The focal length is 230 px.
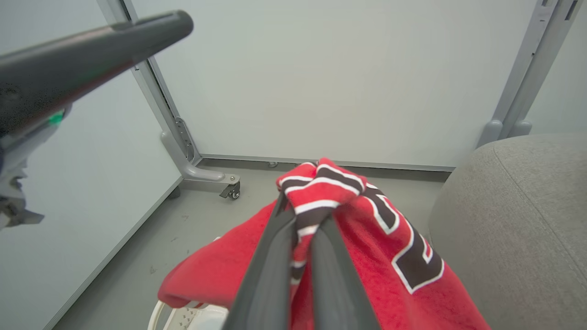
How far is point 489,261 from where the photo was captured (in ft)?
0.871

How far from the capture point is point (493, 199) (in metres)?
0.289

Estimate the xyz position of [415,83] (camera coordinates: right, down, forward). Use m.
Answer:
(0.303, -0.201, 0.550)

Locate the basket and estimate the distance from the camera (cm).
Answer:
(183,316), 40.4 cm

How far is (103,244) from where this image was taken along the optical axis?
0.538 meters

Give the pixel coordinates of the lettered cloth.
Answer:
[390, 239]

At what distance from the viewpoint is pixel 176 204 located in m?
0.796

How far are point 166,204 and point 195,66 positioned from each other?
1.609ft

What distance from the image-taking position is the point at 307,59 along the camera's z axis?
1.891ft

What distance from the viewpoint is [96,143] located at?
510 mm

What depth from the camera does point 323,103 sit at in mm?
639

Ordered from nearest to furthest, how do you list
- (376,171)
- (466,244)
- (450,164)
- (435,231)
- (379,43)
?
(466,244) < (435,231) < (379,43) < (450,164) < (376,171)

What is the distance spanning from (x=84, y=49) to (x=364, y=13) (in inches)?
21.79

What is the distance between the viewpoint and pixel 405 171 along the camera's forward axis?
30.99 inches

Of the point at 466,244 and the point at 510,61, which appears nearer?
the point at 466,244

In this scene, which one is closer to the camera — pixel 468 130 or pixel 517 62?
pixel 517 62

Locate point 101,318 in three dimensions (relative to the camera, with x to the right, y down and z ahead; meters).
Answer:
(-0.461, 0.371, 0.511)

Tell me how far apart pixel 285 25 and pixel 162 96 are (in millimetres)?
468

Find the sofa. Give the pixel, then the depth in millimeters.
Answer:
[518,206], 257 millimeters

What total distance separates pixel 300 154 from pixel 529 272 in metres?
0.613
